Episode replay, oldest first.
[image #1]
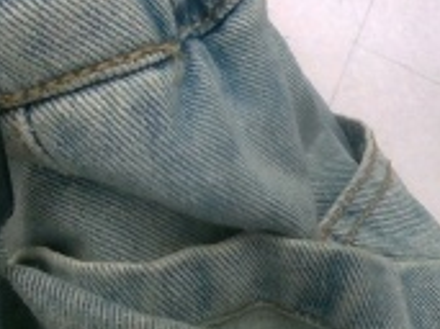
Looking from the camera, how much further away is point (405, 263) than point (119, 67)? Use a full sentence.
The offset in depth of point (405, 263) relative to point (119, 67) is 1.3in.
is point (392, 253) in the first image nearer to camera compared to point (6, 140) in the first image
no
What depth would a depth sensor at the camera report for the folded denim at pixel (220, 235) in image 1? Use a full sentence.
The distance between the lens and the folded denim at pixel (220, 235) in image 1 is 4.2in.
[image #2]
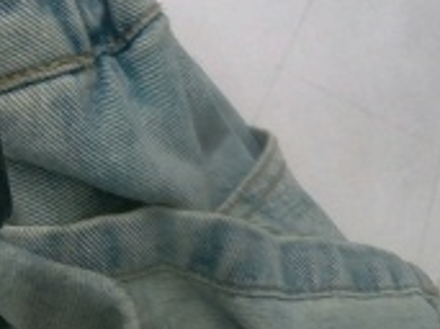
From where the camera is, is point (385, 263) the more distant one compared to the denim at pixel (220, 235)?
yes
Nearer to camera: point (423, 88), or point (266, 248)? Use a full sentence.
In the comparison between point (423, 88) and point (266, 248), the closer to the camera is point (266, 248).
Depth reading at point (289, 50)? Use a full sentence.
Seen from the camera, point (289, 50) lies at a depth of 11.2in.
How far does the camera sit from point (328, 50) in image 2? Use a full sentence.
Seen from the camera, point (328, 50) in image 2 lies at a depth of 11.4in.
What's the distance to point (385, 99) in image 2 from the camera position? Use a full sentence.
Measured from the camera, point (385, 99) in image 2 is 11.1in away.
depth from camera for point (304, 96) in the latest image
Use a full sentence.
The distance between the camera and point (304, 96) in the latest image comes out to 10.7in.
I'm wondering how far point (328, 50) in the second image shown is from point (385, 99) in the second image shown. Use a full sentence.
Point (385, 99) in the second image shown and point (328, 50) in the second image shown sit about 1.5in from each other.
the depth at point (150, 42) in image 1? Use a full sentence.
The depth of point (150, 42) in image 1 is 3.6in.
